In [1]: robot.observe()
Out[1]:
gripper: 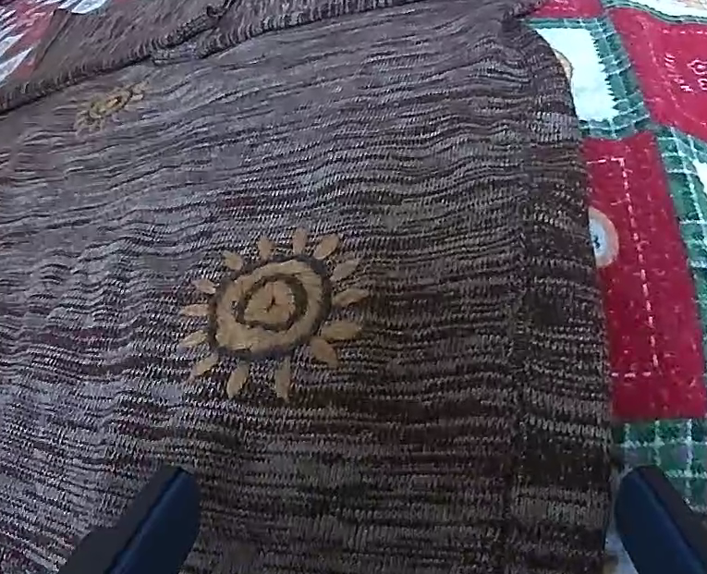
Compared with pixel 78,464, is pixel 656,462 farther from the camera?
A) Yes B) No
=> B) No
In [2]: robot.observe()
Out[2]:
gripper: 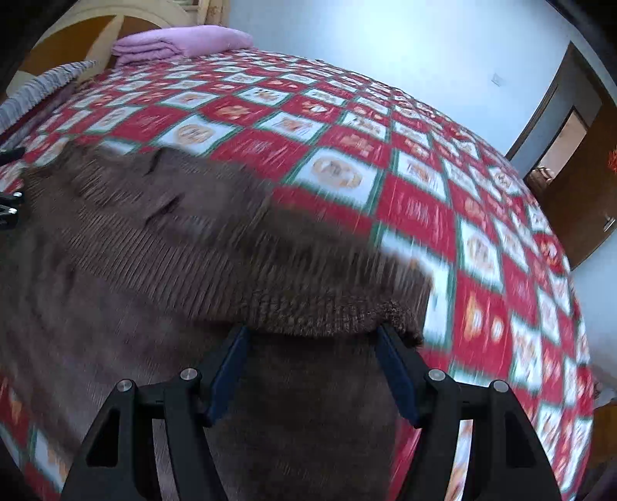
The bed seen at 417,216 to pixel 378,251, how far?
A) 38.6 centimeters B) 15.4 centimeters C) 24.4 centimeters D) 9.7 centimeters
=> D) 9.7 centimeters
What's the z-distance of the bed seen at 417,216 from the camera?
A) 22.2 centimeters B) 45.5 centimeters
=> A) 22.2 centimeters
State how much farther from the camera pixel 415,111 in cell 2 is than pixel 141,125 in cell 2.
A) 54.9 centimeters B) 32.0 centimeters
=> B) 32.0 centimeters
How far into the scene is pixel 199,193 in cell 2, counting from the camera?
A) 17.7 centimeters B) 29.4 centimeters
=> A) 17.7 centimeters
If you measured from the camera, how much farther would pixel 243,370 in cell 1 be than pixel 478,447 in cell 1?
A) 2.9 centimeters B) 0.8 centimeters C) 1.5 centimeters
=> A) 2.9 centimeters
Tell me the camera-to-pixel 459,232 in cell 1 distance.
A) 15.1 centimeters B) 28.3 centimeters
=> A) 15.1 centimeters
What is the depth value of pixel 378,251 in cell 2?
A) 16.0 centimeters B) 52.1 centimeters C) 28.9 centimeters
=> A) 16.0 centimeters
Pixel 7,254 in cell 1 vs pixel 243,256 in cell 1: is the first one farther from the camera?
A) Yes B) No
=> A) Yes
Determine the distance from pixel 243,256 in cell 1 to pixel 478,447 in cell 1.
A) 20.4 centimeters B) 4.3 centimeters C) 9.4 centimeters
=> C) 9.4 centimeters
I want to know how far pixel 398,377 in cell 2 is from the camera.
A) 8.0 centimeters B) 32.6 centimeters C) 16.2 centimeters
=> A) 8.0 centimeters
